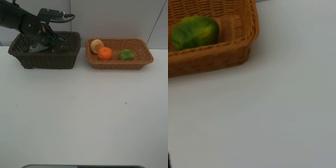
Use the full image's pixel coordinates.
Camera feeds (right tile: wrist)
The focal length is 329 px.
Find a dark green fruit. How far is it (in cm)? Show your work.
Position in the image: (195, 31)
Endpoints: (171, 36), (218, 27)
Apparent size = √((218 - 171)² + (36 - 27)²) = 48 px
Physical size ≈ 7.8 cm
Depth = focal length · physical size / apparent size = 329 · 7.8 / 48 = 53.5 cm
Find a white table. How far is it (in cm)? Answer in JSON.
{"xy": [322, 88], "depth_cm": 49.9}
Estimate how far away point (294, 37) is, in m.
0.594
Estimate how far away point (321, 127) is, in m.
0.450
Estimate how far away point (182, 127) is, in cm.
48.0
